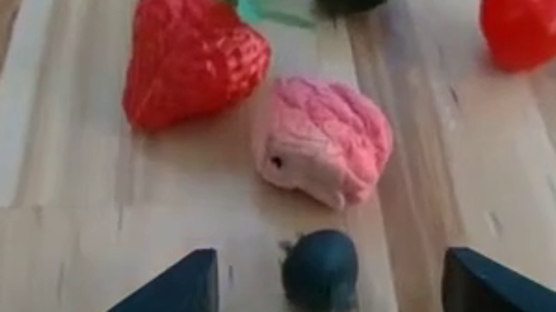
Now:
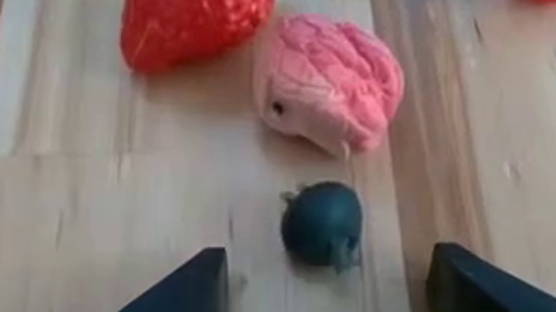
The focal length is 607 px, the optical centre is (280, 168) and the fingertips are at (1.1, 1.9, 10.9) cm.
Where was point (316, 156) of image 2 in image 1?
[312, 207]
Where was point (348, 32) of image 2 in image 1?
[342, 92]
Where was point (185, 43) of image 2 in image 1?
[187, 101]
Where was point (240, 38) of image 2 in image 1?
[240, 97]
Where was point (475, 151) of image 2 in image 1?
[457, 202]
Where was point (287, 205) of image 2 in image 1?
[286, 253]
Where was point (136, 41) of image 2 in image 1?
[139, 99]
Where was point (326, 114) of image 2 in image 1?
[324, 165]
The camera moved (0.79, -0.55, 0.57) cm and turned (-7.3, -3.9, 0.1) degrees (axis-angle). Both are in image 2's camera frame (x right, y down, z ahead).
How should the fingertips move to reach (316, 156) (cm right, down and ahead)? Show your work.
Match in image 1: (312, 207)
Lens distortion: small
With the camera's turn undone = (312, 207) rotated by (7.3, 3.9, -0.1) degrees = (354, 129)
Parallax in x = 354 - 316 = 38 px
Pixels from centre = 354 - 280 = 74 px
Depth = (focal length × move right - pixels from centre × move ahead) / parallax = (607 × 0.79 - 74 × 0.57) / 38 = (479.53 - 42.18) / 38 = 437.35 / 38 = 11.5 cm
Right of the camera = (x - centre x) × depth / focal length = (316 - 280) × 11.5 / 607 = 0.7 cm
Down from the camera = (y - centre y) × depth / focal length = (156 - 168) × 11.5 / 607 = -0.2 cm
From the fingertips = (right, down, depth) - fingertips = (0.7, -0.2, 11.5) - (1.1, 1.9, 10.9) = (-0.4, -2.1, 0.6) cm
Between the fingers? maybe
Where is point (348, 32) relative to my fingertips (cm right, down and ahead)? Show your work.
Match in image 1: (342, 92)
Lens distortion: small
With the camera's turn undone = (342, 92) rotated by (7.3, 3.9, -0.1) degrees = (386, 10)
Parallax in x = 386 - 348 = 38 px
Pixels from centre = 386 - 280 = 106 px
Depth = (focal length × move right - pixels from centre × move ahead) / parallax = (607 × 0.79 - 106 × 0.57) / 38 = (479.53 - 60.42) / 38 = 419.11 / 38 = 11.0 cm
Right of the camera = (x - centre x) × depth / focal length = (348 - 280) × 11.0 / 607 = 1.2 cm
Down from the camera = (y - centre y) × depth / focal length = (32 - 168) × 11.0 / 607 = -2.5 cm
From the fingertips = (right, down, depth) - fingertips = (1.2, -2.5, 11.0) - (1.1, 1.9, 10.9) = (0.1, -4.4, 0.1) cm
Between the fingers? no
